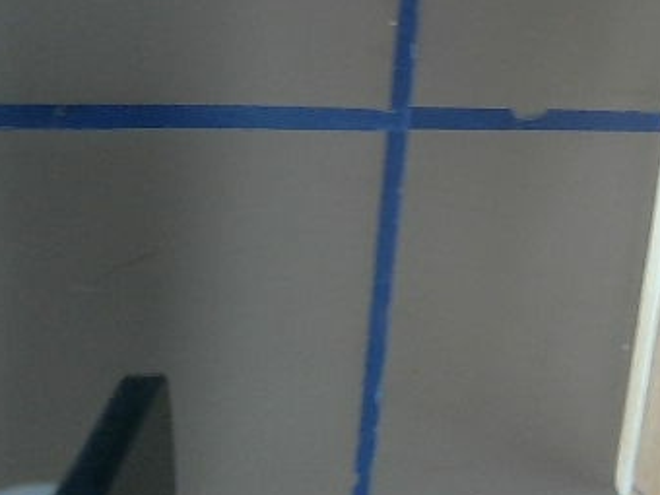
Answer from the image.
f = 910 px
Q: how far is the spot at pixel (299, 26) from the spot at pixel (86, 16) in real life
A rough figure will do. Spell it out.
A: Eight centimetres.
Q: how far is the spot at pixel (614, 266) from the spot at pixel (10, 177) in real life
A rough figure will do. Spell it out.
A: Twenty-eight centimetres.
Q: how far is the spot at pixel (455, 20) from the spot at pixel (266, 313) in real life
A rough figure will do. Spell it out.
A: Fifteen centimetres.
Q: which is deeper the spot at pixel (86, 16) or the spot at pixel (614, 208)
A: The spot at pixel (614, 208).
Q: Quick one: depth of the spot at pixel (10, 177)? A rough figure will do. Spell it out.
A: Thirty-six centimetres.
Q: If you measured from the camera, would the spot at pixel (299, 26) or the spot at pixel (614, 266) be closer?
A: The spot at pixel (299, 26).
Q: depth of the spot at pixel (455, 20)
A rough figure will do. Spell it out.
A: Thirty-eight centimetres.
